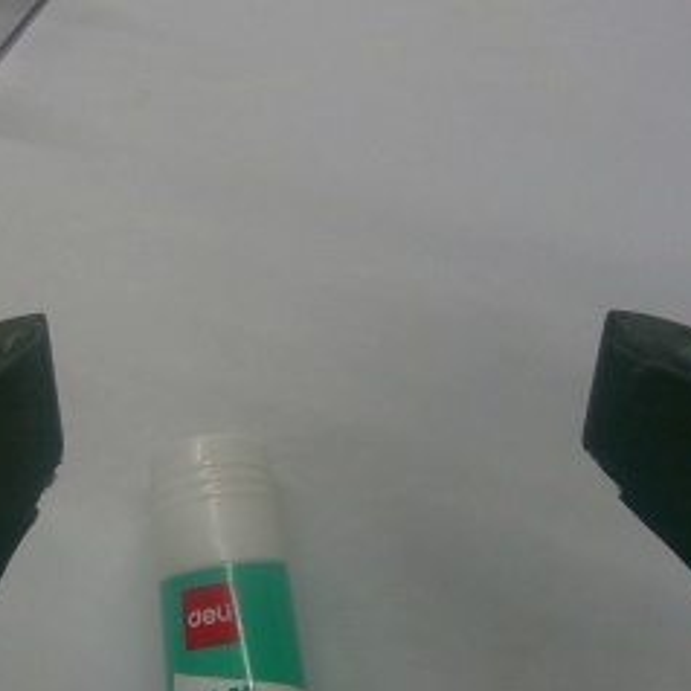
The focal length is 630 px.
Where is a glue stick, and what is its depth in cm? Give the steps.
Position in the image: (225, 590)
Edges: (160, 574), (284, 563)
Span in the image = sqrt((284 - 160)^2 + (574 - 563)^2) = 124 px
Actual span ≈ 2.3 cm
Distance = focal length * actual span / span in the image = 630 * 2.3 / 124 = 11.7 cm
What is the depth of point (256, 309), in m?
0.17
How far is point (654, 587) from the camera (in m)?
0.13
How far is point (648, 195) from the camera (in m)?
0.18
